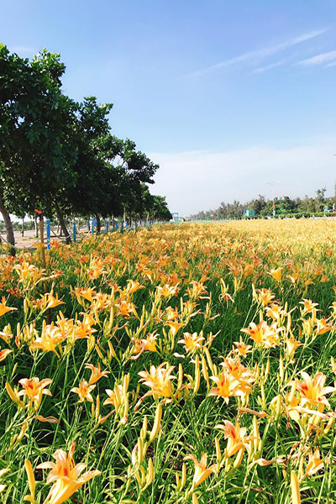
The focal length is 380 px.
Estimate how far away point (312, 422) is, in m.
0.816
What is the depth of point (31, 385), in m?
0.849
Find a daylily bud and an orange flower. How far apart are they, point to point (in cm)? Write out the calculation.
Daylily bud: at (156, 422), depth ≈ 78.1 cm
Orange flower: at (235, 438), depth ≈ 75.4 cm
Gap in the image plane ≈ 15.9 cm
Depth gap = 78.1 − 75.4 = 2.7 cm
Total distance = √(gap in the image plane² + depth gap²) = √(15.9² + 2.7²) = 16.1 cm
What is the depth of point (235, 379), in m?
0.865
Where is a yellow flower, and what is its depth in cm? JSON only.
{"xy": [119, 398], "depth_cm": 87.6}
